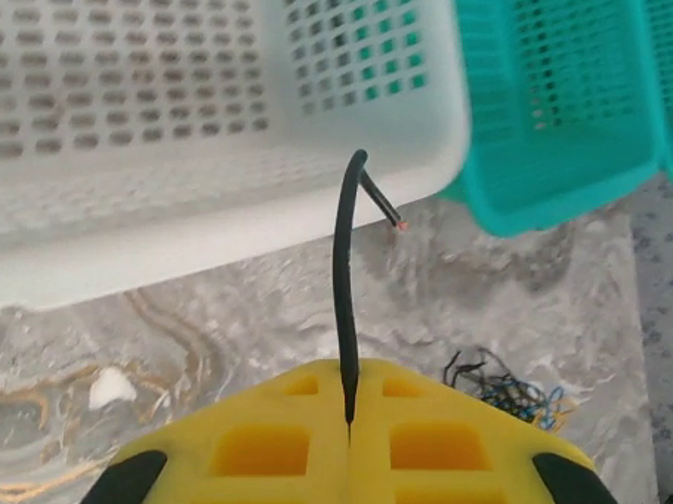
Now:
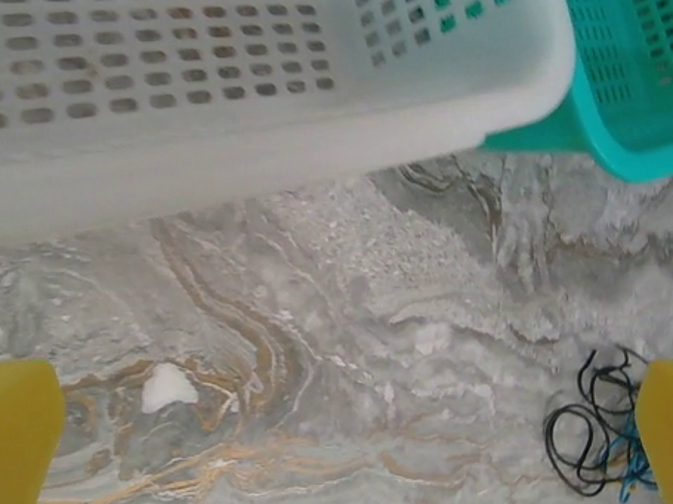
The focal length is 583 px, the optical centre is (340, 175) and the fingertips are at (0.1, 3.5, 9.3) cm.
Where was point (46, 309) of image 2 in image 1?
[9, 322]
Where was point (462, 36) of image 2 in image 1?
[383, 106]
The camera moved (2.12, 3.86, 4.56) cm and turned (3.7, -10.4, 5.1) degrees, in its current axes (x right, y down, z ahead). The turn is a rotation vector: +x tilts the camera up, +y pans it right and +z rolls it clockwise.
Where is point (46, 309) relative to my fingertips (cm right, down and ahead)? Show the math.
In image 1: (9, 322)
Lens distortion: small
Without the rotation = (9, 322) rotated by (-3.7, 10.4, -5.1) degrees = (147, 372)
Parallax in x = 147 − 46 = 101 px
Pixels from centre = 147 − 340 = -193 px
Depth = (focal length × move right − pixels from centre × move ahead) ÷ parallax = (583 × 2.12 − (-193) × 4.56) ÷ 101 = (1235.96 − (-880.08)) ÷ 101 = 2116.04 ÷ 101 = 21.0 cm
Right of the camera = (x − centre x) × depth ÷ focal length = (46 − 340) × 21.0 ÷ 583 = -10.6 cm
Down from the camera = (y − centre y) × depth ÷ focal length = (309 − 175) × 21.0 ÷ 583 = 4.8 cm
Offset = (right, down, depth) − fingertips = (-10.6, 4.8, 21.0) − (0.1, 3.5, 9.3) = (-10.7, 1.3, 11.7) cm
Between the fingers? no
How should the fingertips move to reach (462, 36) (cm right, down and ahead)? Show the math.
In image 1: (383, 106)
Lens distortion: small
Without the rotation = (383, 106) rotated by (-3.7, 10.4, -5.1) degrees = (487, 134)
Parallax in y = 134 − 36 = 98 px
Pixels from centre = 134 − 175 = -41 px
Depth = (focal length × move down − pixels from centre × move ahead) ÷ parallax = (583 × 3.86 − (-41) × 4.56) ÷ 98 = (2250.38 − (-186.96)) ÷ 98 = 2437.34 ÷ 98 = 24.9 cm
Right of the camera = (x − centre x) × depth ÷ focal length = (462 − 340) × 24.9 ÷ 583 = 5.2 cm
Down from the camera = (y − centre y) × depth ÷ focal length = (36 − 175) × 24.9 ÷ 583 = -5.9 cm
Offset = (right, down, depth) − fingertips = (5.2, -5.9, 24.9) − (0.1, 3.5, 9.3) = (5.1, -9.4, 15.6) cm
Between the fingers? no
